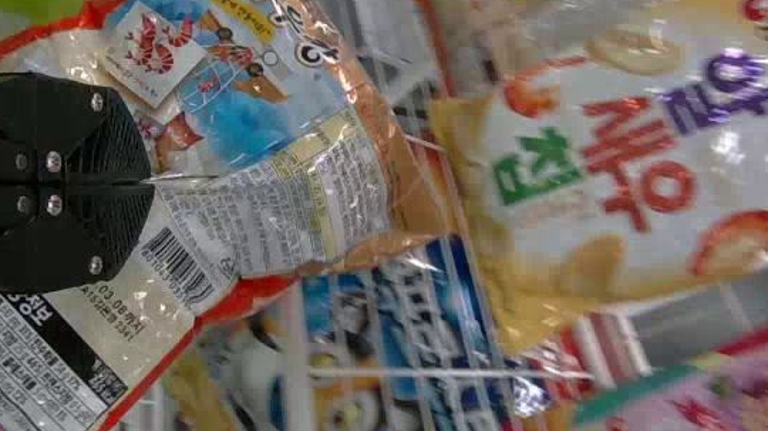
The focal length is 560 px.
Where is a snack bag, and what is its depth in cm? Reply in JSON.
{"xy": [619, 168], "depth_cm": 32.6}
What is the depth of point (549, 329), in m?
0.340
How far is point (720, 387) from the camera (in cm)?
28.7
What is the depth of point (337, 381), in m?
0.405
